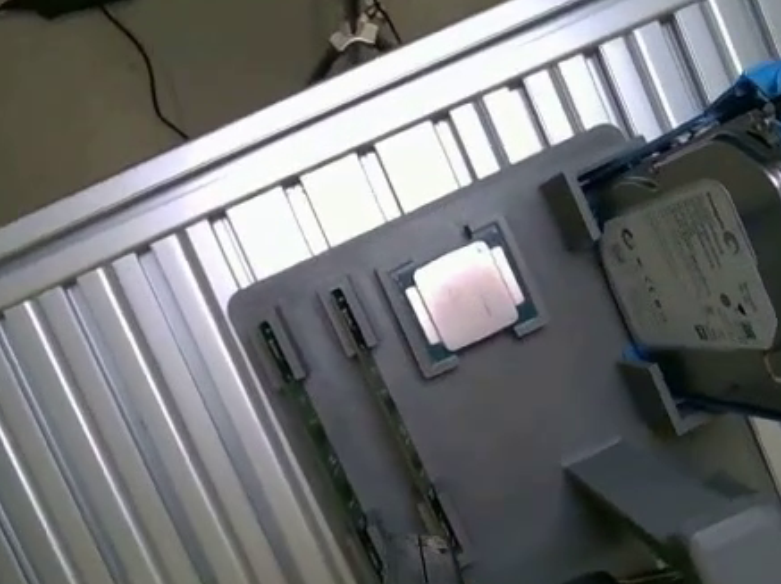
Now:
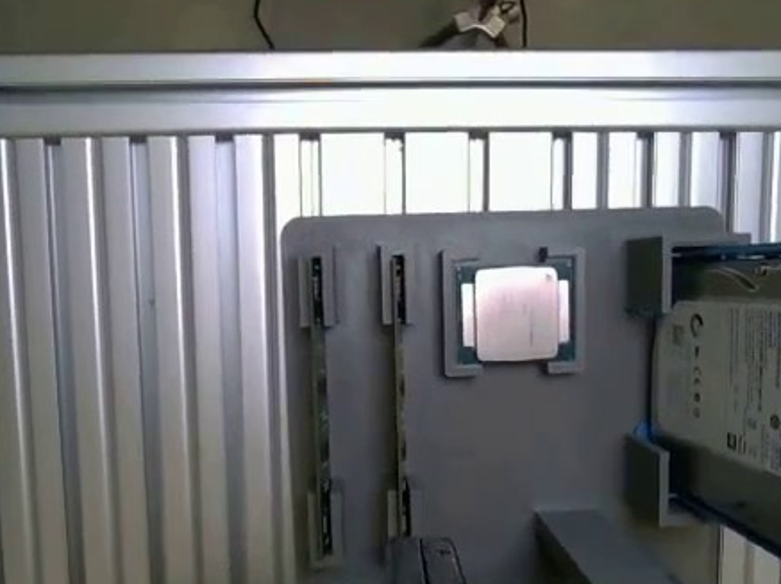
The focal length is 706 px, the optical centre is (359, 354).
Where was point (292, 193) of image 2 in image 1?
[223, 273]
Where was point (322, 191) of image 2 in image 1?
[249, 260]
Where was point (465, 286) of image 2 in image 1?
[409, 291]
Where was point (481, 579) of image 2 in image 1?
[541, 549]
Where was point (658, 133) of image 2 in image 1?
[526, 78]
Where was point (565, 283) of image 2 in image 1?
[499, 249]
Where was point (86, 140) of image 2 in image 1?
[25, 304]
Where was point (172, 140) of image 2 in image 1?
[99, 272]
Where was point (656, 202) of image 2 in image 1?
[554, 140]
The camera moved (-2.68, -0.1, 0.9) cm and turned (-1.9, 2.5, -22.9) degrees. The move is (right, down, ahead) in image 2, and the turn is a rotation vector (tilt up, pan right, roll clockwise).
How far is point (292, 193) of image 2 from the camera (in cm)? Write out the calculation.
Match in image 1: (223, 273)
Lens distortion: small
Without the rotation = (223, 273) rotated by (1.9, -2.5, 22.9) degrees = (238, 196)
Parallax in x = 238 - 292 = -54 px
Pixels from centre = 238 - 359 = -121 px
Depth = (focal length × move right - pixels from centre × move ahead) / parallax = (706 × (-2.68) - (-121) × 0.9) / (-54) = (-1892.08 - (-108.9)) / (-54) = -1783.18 / (-54) = 33.0 cm
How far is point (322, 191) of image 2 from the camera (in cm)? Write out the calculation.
Match in image 1: (249, 260)
Lens distortion: small
Without the rotation = (249, 260) rotated by (1.9, -2.5, 22.9) degrees = (268, 194)
Parallax in x = 268 - 322 = -54 px
Pixels from centre = 268 - 359 = -91 px
Depth = (focal length × move right - pixels from centre × move ahead) / parallax = (706 × (-2.68) - (-91) × 0.9) / (-54) = (-1892.08 - (-81.9)) / (-54) = -1810.18 / (-54) = 33.5 cm
